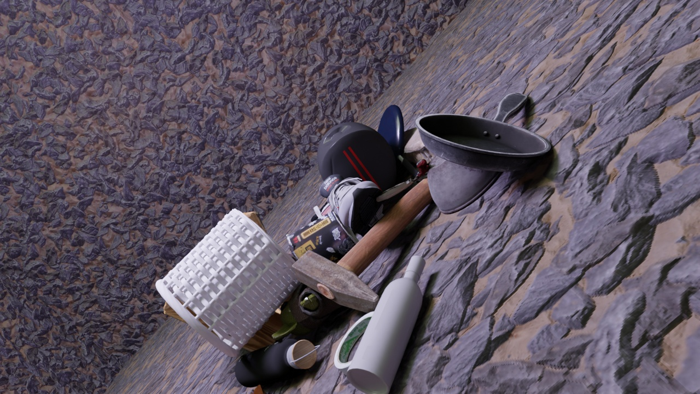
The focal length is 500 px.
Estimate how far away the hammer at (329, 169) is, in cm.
141.3
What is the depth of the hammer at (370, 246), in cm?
83.3
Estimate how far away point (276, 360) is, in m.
0.802
